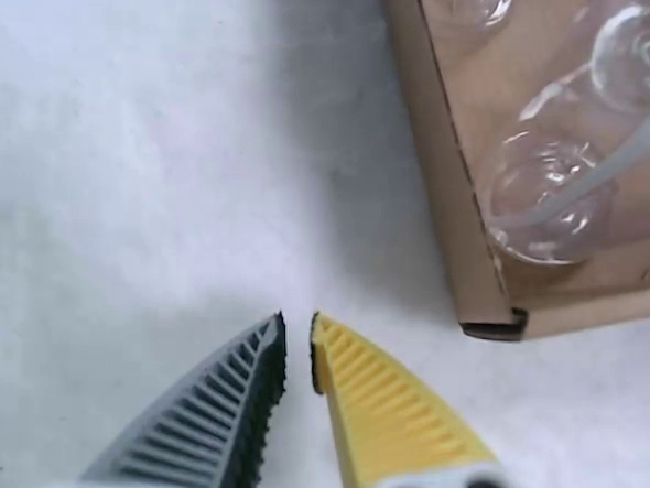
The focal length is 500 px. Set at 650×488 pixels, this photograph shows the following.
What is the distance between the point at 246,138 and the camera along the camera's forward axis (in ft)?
0.543

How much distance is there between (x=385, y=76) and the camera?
0.168m

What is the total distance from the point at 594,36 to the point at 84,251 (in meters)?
0.181

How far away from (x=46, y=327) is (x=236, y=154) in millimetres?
81

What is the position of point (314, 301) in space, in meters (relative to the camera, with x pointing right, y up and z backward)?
(-0.003, -0.018, -0.156)

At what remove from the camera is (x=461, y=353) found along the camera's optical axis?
0.154 m

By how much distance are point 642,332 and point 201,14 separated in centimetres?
17.8

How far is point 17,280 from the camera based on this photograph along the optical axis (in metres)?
0.159

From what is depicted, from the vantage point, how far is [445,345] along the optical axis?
0.507ft

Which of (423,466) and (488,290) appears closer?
(423,466)

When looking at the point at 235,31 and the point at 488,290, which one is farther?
the point at 235,31

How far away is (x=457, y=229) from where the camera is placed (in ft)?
0.440

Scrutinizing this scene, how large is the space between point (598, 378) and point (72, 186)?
0.177 m

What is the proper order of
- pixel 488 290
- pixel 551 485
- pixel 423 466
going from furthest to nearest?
pixel 551 485, pixel 488 290, pixel 423 466

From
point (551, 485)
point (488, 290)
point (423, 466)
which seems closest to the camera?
point (423, 466)

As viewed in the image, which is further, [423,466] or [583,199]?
[583,199]

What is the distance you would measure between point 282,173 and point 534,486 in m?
0.121

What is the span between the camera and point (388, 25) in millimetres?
168

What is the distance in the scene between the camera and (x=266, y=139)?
16.5cm

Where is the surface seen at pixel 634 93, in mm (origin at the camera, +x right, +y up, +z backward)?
(99, 49, -161)

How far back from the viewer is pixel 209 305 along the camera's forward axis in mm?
157

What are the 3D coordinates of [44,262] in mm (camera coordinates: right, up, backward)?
(-90, -6, -160)
